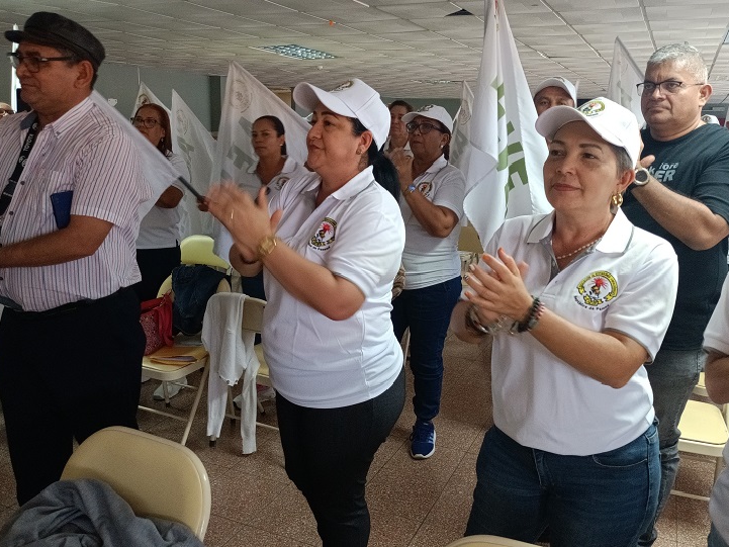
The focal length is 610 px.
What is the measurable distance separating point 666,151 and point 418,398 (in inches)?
65.5

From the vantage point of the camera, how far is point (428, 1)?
226 inches

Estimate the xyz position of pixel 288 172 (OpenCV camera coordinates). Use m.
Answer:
(-0.40, -0.54, 3.28)

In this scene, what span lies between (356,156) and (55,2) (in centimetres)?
624

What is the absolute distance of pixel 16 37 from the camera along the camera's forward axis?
173 centimetres

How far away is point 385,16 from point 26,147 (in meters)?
5.45

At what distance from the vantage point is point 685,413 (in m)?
2.41

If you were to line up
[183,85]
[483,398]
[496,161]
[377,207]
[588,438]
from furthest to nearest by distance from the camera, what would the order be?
1. [183,85]
2. [483,398]
3. [496,161]
4. [377,207]
5. [588,438]

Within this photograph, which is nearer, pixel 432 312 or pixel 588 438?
pixel 588 438

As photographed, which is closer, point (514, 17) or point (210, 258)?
point (210, 258)

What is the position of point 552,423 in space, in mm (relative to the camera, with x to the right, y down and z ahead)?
(390, 310, 1251)

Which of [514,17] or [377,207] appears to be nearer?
[377,207]

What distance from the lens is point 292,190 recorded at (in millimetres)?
1763

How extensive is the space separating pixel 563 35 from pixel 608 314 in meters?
6.87

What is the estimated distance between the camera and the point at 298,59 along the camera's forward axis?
10236 millimetres

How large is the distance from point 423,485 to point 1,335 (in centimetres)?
174

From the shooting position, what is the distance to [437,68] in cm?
1084

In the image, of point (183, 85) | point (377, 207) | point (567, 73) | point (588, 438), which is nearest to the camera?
point (588, 438)

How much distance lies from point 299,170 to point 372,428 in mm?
1851

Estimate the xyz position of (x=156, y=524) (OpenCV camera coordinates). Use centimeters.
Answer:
(-42, 51, 126)

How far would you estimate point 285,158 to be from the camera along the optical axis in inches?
136

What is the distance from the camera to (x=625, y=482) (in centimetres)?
127

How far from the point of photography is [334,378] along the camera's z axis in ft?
5.16
